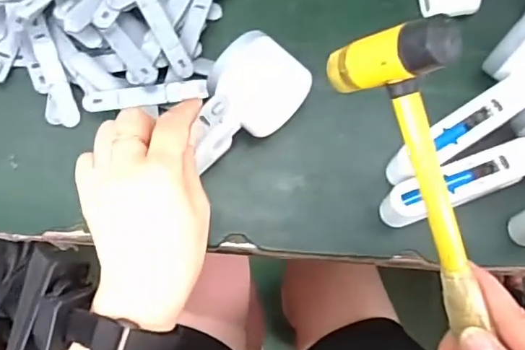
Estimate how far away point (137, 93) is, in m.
0.397
